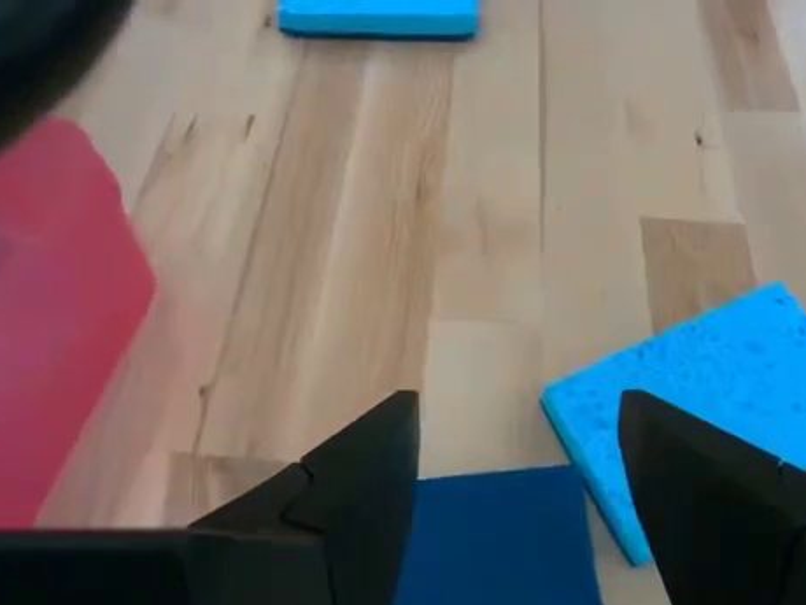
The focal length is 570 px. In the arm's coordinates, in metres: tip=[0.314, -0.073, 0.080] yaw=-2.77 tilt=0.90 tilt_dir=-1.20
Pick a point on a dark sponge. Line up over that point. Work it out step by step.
Dark sponge: at (494, 548)
Where the gripper would land: (506, 511)
Error right in the picture ≈ -0.004 m
Error up in the picture ≈ -0.010 m
Picture right, in the arm's axes = (cos(yaw), sin(yaw)) = (cos(-2.77), sin(-2.77)) = (-0.932, -0.363)
Picture up, in the arm's axes = (-sin(yaw), cos(yaw)) = (0.363, -0.932)
Move = error right · picture right + error up · picture up = -0.004 · (-0.932, -0.363) + (-0.010) · (0.363, -0.932) = (0.000, 0.011) m
Goal = tip + move = (0.314, -0.073) + (0.000, 0.011) = (0.314, -0.062) m
Distance to move = √(0.000² + 0.011²) = 0.011 m
Lined up before moving (within 0.02 m)? 0.011 < 0.02, so yes
